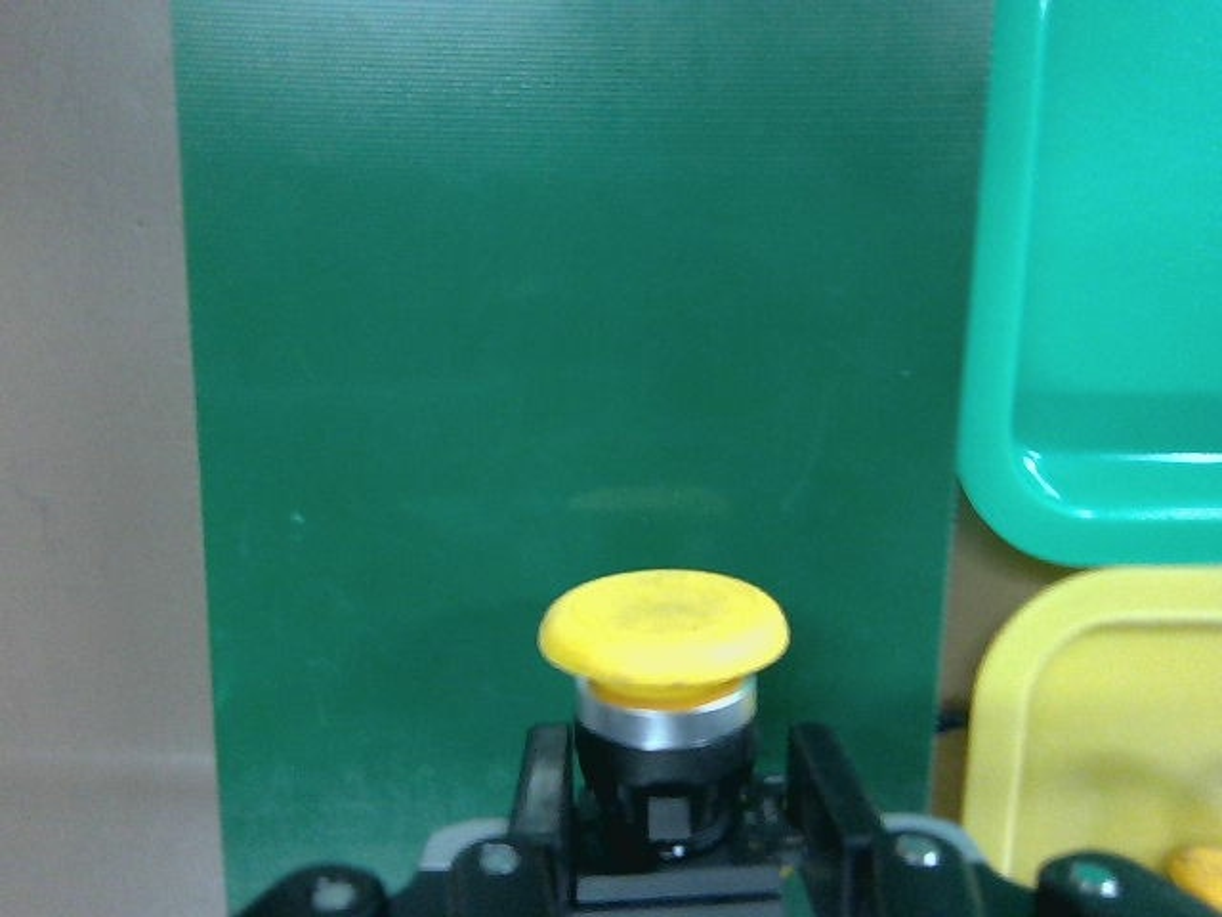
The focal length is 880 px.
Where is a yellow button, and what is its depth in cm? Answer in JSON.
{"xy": [659, 639], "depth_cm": 14.2}
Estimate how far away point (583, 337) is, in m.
0.17
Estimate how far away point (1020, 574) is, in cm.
24.9
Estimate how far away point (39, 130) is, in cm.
22.9
